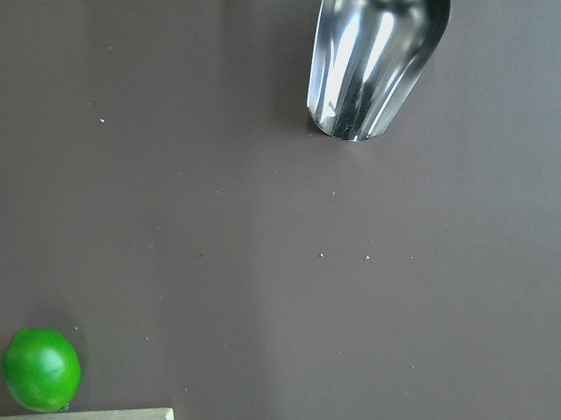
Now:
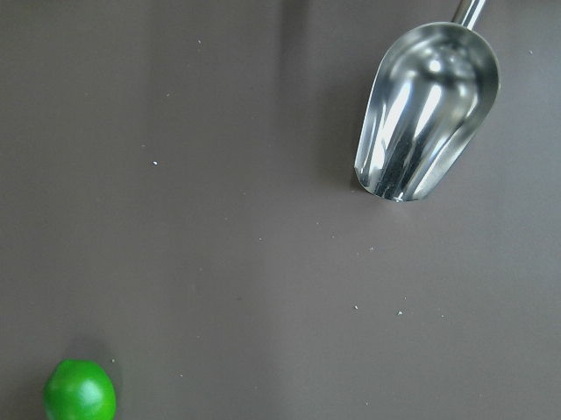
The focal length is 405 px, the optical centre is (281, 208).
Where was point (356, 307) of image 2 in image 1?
[322, 255]
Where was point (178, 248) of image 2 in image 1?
[133, 207]
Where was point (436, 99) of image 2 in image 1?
[388, 29]
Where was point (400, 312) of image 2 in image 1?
[367, 257]
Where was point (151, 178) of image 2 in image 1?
[99, 137]
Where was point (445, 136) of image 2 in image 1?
[400, 67]
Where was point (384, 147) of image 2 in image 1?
[337, 86]
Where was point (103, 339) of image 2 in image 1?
[64, 307]
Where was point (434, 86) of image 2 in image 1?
[385, 14]
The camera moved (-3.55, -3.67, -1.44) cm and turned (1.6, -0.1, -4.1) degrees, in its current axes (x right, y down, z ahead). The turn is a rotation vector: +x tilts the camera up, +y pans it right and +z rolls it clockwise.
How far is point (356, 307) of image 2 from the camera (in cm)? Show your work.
In image 1: (322, 255)
Lens distortion: small
Corrected for the turn = (322, 255) rotated by (-1.6, 0.1, 4.1) degrees = (319, 269)
Disparity in y = 269 - 307 = -38 px
Pixels from centre = 269 - 208 = 61 px
Depth = (focal length · move down - pixels from centre · move ahead) / disparity = (405 · (-3.67) - 61 · (-1.44)) / (-38) = (-1486.35 - (-87.84)) / (-38) = -1398.51 / (-38) = 36.8 cm
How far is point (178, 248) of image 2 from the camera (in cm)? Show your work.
In image 1: (133, 207)
Lens distortion: small
Corrected for the turn = (133, 207) rotated by (-1.6, 0.1, 4.1) degrees = (134, 208)
Disparity in x = 134 - 178 = -44 px
Pixels from centre = 134 - 281 = -147 px
Depth = (focal length · move right - pixels from centre · move ahead) / disparity = (405 · (-3.55) - (-147) · (-1.44)) / (-44) = (-1437.75 - 211.68) / (-44) = -1649.43 / (-44) = 37.5 cm
